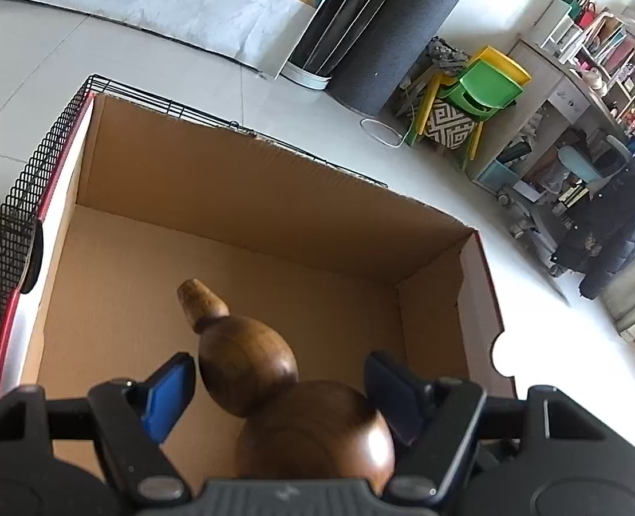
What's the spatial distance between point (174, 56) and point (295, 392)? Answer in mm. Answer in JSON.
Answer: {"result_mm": 1330}
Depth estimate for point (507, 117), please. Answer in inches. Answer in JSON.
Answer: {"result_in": 67.8}
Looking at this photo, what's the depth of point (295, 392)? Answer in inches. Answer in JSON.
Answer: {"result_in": 4.9}
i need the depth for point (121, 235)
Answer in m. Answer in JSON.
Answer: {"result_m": 0.295}
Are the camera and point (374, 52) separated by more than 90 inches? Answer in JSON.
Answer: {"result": false}
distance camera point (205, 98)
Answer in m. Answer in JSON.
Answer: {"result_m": 1.109}
